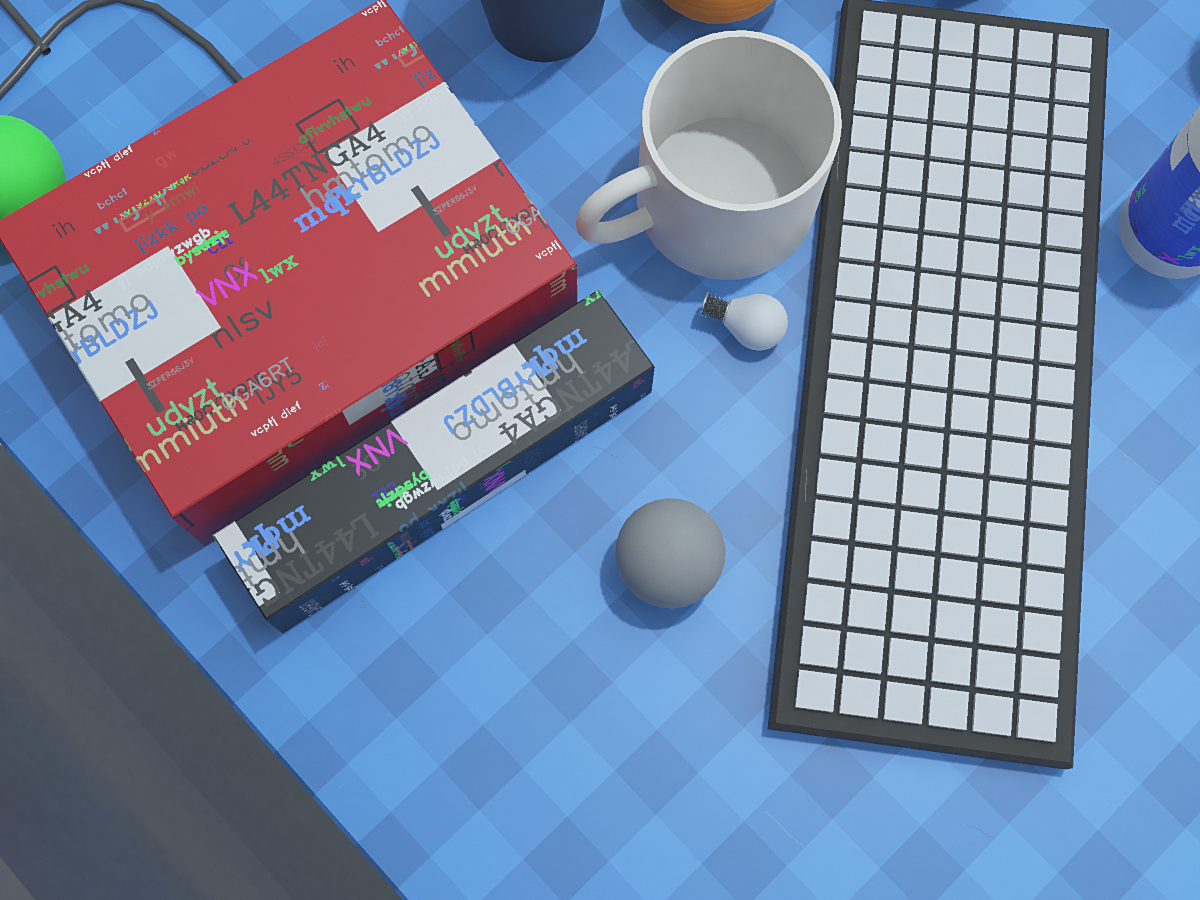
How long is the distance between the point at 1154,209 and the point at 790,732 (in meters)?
0.287

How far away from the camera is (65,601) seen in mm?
904

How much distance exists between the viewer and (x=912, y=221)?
28.11 inches

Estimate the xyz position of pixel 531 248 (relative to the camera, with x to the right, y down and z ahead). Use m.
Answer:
(-0.030, -0.088, 0.664)

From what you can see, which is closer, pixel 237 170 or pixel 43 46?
pixel 237 170

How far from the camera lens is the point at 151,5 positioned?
29.74 inches

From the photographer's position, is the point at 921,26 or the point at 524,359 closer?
the point at 524,359

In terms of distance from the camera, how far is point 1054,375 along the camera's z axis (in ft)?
2.277

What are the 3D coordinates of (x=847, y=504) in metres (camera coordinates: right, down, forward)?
(0.110, 0.024, 0.677)

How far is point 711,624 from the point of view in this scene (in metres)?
0.679

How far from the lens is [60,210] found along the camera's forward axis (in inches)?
26.26

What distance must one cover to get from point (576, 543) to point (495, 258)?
0.133 metres

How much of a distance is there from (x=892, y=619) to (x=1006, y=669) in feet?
0.173

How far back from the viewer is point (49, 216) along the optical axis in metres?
0.666

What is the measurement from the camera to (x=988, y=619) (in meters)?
0.664

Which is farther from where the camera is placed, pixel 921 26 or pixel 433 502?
pixel 921 26

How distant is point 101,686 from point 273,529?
0.648 ft
